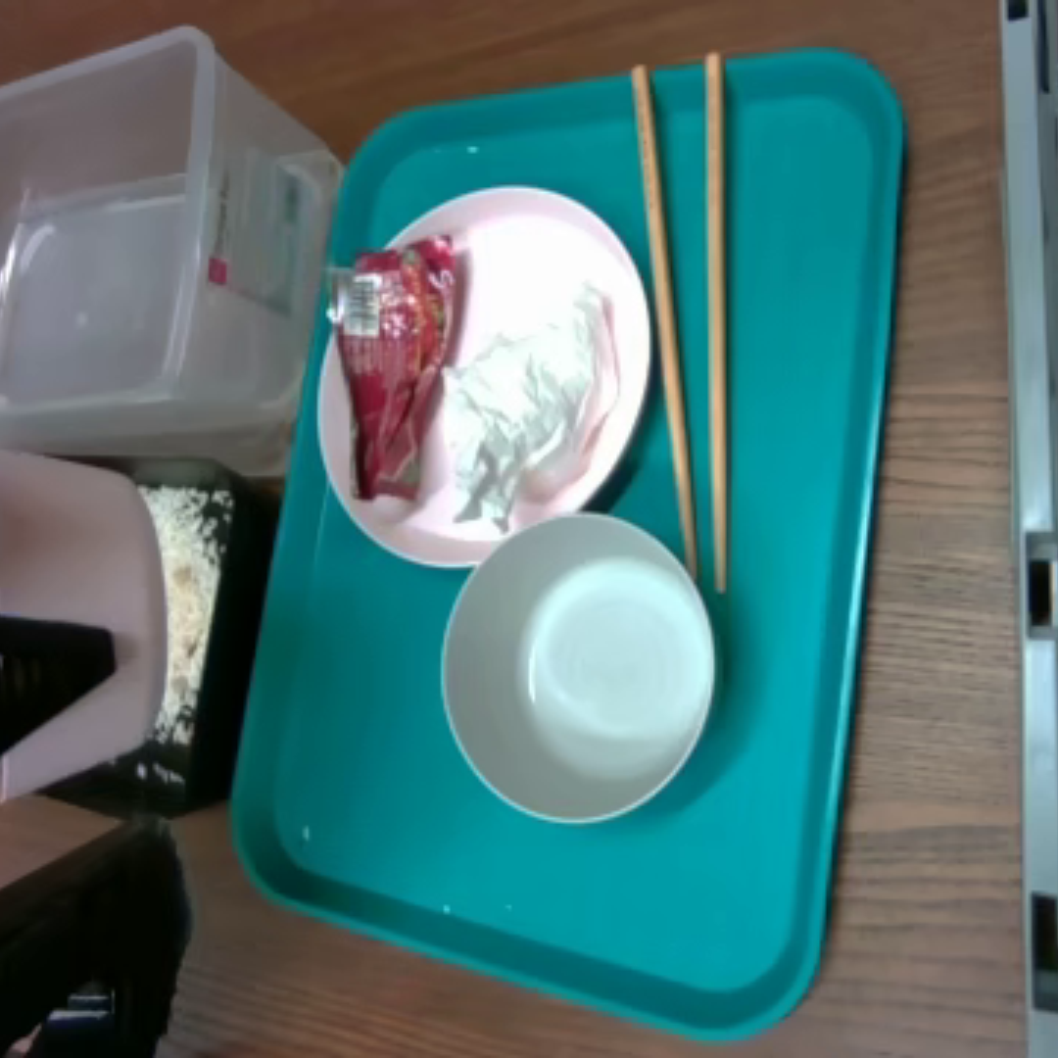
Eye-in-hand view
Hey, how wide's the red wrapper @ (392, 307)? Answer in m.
Something like 0.048 metres.
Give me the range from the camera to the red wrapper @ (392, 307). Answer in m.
About 0.479 metres from the camera.
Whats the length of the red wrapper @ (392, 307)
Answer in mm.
125 millimetres, roughly.
